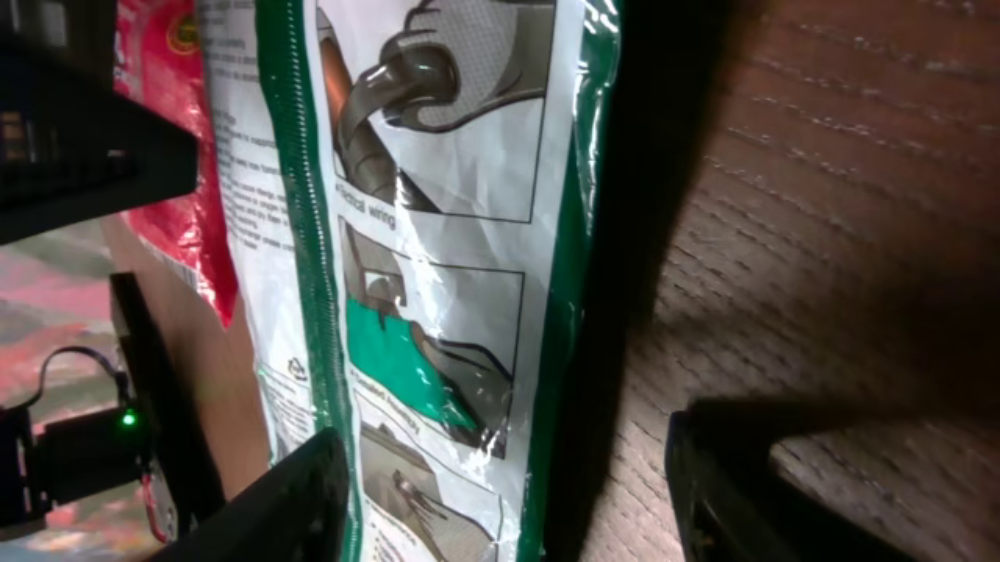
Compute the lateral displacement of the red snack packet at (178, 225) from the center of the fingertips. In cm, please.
left 14.7

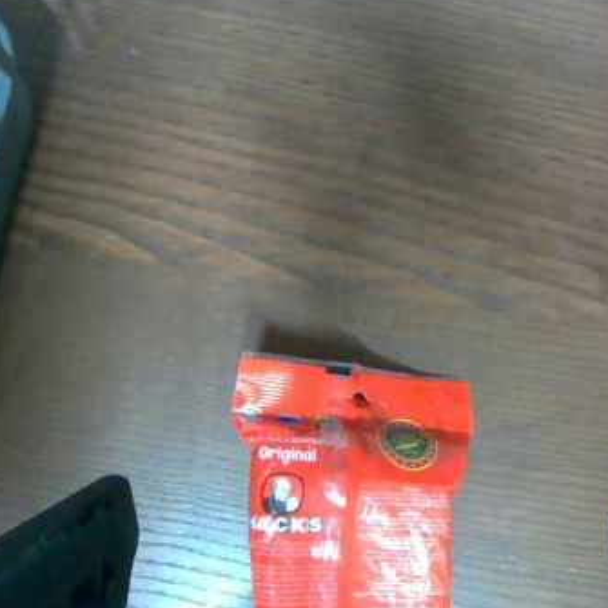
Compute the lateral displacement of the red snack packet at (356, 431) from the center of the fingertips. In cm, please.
left 0.6

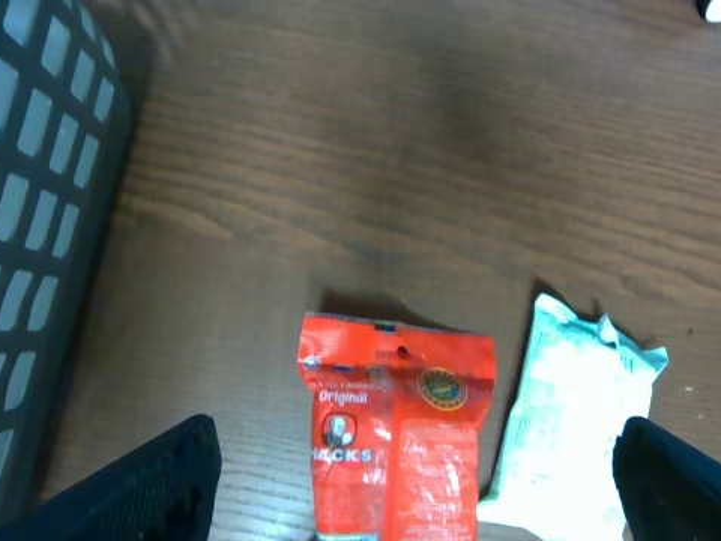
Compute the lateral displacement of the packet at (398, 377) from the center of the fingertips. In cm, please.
left 0.7

